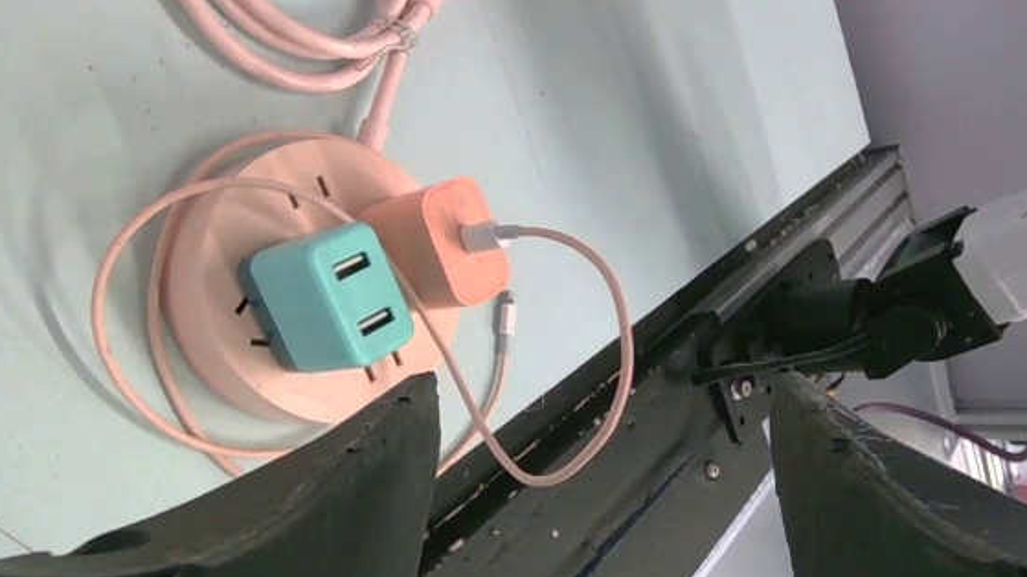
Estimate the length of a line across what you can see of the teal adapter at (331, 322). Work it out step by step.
True size ≈ 4.0 cm
Edges: (306, 237), (346, 369)
Apparent size = √((346 − 306)² + (369 − 237)²) = 138 px
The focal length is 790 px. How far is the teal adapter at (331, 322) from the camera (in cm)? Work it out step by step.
Distance from the camera = focal length × true size ÷ apparent size = 790 × 4.0 ÷ 138 = 22.9 cm
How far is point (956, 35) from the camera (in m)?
0.71
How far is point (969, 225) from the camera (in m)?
0.45
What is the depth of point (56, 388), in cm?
23.5
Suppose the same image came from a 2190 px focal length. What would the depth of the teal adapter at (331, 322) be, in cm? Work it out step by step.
Distance from the camera = focal length × true size ÷ apparent size = 2190 × 4.0 ÷ 138 = 63.5 cm
